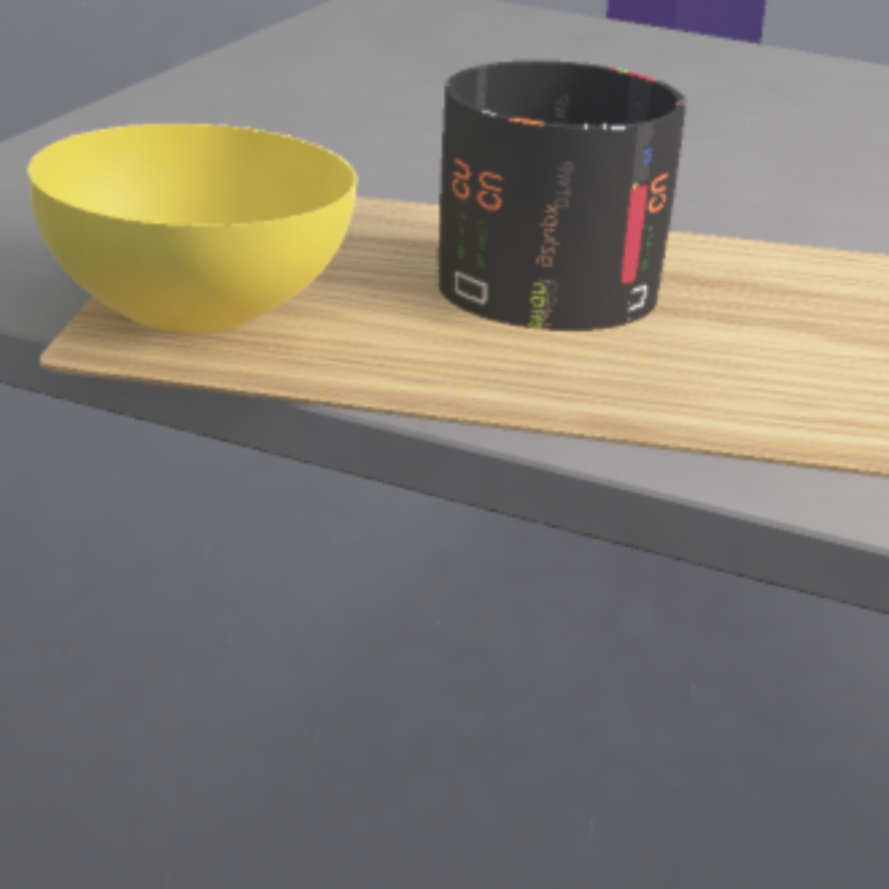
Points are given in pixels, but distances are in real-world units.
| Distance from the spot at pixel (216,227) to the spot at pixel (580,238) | 17.6 cm |
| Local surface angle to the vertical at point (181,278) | 23° |
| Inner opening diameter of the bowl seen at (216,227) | 14.7 cm |
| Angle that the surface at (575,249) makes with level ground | 88° |
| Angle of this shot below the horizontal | 24° |
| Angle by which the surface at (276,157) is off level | 83° |
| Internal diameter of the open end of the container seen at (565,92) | 10.5 cm |
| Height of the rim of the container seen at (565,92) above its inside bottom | 9.5 cm |
